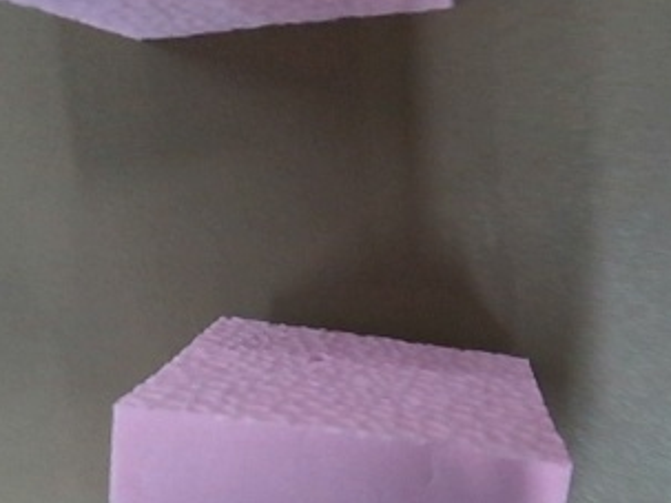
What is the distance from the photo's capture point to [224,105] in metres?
0.171

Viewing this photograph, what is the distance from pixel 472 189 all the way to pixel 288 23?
4.7 centimetres

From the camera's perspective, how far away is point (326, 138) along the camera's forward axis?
0.169m

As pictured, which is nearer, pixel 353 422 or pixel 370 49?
pixel 353 422

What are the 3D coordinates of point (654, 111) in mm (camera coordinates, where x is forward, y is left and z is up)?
(160, -60, 26)

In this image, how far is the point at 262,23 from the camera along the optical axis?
165 mm

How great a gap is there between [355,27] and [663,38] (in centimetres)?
5.7

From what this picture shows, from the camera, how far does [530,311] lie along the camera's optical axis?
0.168m

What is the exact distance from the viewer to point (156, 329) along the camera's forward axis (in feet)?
0.590

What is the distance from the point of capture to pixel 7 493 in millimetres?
191

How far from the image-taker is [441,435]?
0.353 ft

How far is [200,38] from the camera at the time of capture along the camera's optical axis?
0.171 meters

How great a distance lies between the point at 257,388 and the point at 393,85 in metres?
0.071

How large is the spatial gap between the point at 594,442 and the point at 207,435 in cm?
9.4

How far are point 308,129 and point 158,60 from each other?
3.2 centimetres

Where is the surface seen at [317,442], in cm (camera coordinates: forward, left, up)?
(10.6, 0.2, -2.4)

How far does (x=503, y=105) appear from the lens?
164 millimetres

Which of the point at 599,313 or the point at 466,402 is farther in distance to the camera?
the point at 599,313

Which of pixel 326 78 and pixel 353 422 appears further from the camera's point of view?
pixel 326 78

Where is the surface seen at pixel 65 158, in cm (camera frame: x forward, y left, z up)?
(17.8, 5.4, 1.8)

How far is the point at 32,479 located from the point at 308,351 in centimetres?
8.1
